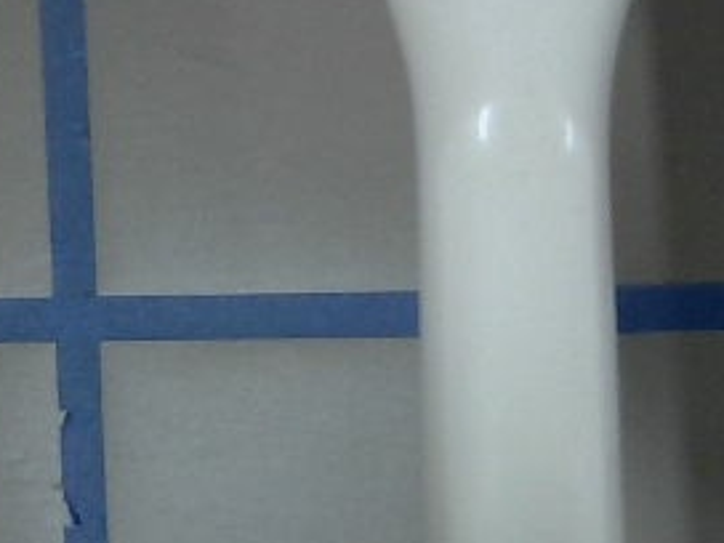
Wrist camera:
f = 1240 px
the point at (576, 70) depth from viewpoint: 14.5 centimeters
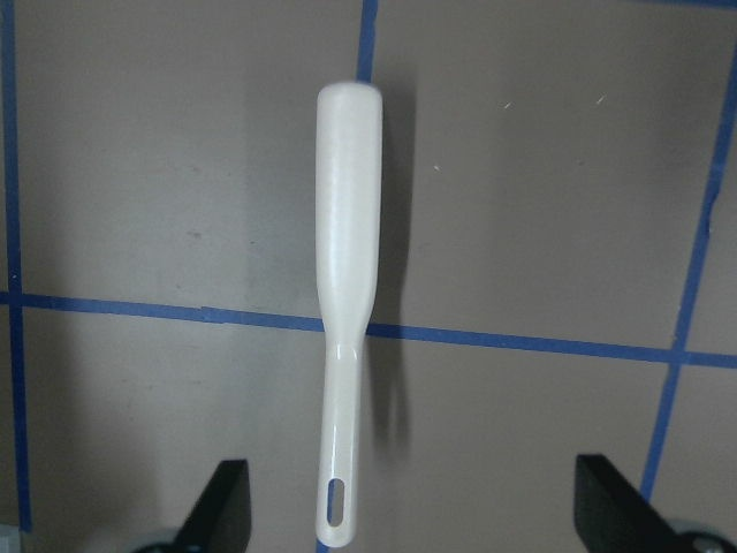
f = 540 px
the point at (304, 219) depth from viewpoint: 37.2 centimeters
